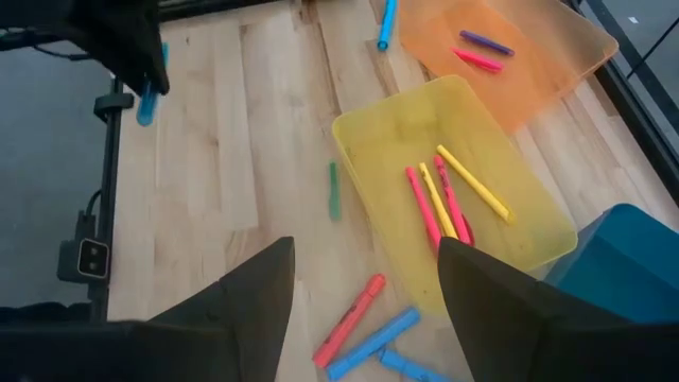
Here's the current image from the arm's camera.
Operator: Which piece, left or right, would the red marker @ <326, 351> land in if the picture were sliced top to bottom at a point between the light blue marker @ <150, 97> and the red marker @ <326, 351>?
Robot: Right
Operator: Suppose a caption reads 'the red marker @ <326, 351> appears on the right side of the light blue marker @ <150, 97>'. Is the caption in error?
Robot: No
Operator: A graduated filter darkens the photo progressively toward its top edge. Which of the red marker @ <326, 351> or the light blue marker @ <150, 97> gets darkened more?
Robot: The light blue marker
